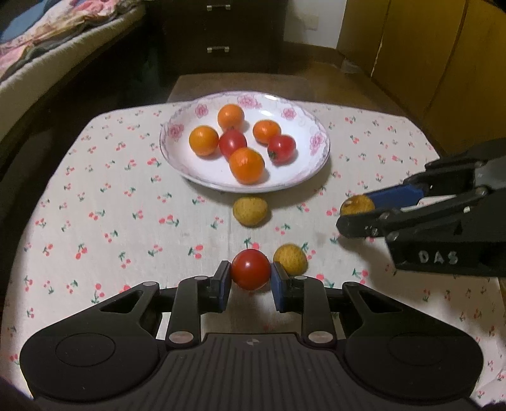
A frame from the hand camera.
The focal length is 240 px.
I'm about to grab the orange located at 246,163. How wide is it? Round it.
3 cm

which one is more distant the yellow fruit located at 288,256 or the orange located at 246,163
the orange

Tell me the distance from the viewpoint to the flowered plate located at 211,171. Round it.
24 cm

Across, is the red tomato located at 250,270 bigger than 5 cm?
no

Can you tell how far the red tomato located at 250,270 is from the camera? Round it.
14 cm

